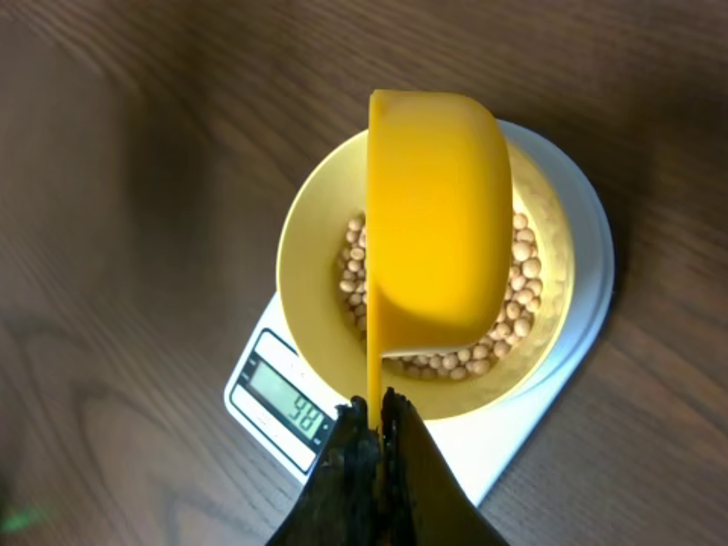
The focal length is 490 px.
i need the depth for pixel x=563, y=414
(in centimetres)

23.9 cm

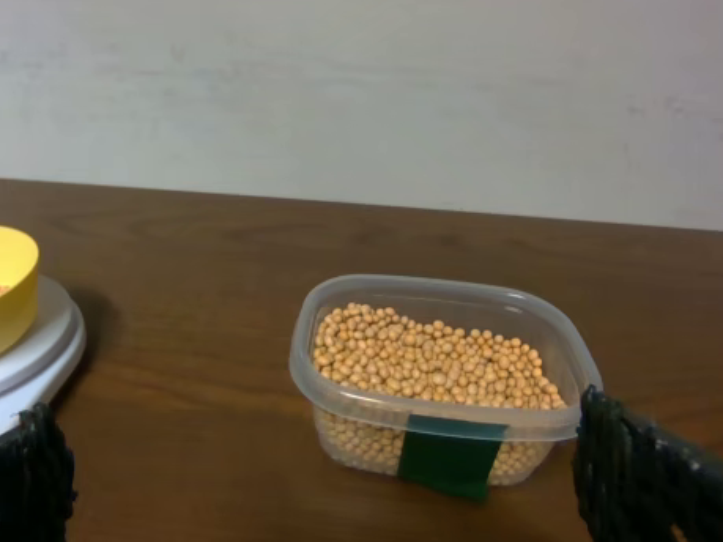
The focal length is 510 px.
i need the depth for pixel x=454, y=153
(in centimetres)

58.2 cm

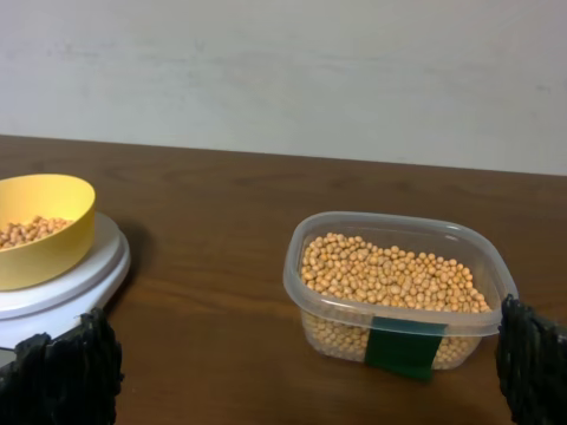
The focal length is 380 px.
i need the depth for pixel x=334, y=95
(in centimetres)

55.7 cm

